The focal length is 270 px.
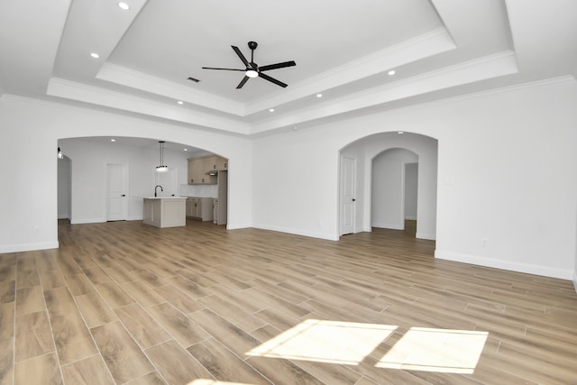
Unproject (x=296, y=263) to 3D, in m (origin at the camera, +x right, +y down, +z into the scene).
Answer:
(0.12, 1.16, 4.32)

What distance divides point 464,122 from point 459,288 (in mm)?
2801

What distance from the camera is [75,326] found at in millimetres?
2258

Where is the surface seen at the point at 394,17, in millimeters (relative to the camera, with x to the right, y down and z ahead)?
(1309, -2161, 3289)

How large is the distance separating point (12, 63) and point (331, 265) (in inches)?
208

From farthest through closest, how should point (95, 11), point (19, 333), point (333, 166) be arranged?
point (333, 166) > point (95, 11) > point (19, 333)

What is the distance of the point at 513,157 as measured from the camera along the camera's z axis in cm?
406

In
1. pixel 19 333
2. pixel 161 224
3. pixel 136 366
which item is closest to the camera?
pixel 136 366

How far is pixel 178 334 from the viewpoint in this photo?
2.17 m

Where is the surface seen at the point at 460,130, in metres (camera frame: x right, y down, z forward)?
(2.93, -1.06, 4.54)

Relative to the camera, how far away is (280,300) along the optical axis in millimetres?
2867

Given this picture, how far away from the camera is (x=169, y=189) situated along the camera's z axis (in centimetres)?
1088

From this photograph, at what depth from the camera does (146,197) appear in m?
10.3

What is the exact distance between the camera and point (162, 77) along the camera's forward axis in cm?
509

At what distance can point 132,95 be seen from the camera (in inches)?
211

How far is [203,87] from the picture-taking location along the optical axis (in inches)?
218

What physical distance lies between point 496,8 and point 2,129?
7484 millimetres

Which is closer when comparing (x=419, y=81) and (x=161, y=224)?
(x=419, y=81)

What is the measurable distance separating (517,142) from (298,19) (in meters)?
3.70

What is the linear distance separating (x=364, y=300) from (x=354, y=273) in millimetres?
954

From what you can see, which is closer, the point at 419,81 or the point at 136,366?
the point at 136,366

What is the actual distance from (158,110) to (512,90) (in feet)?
21.4
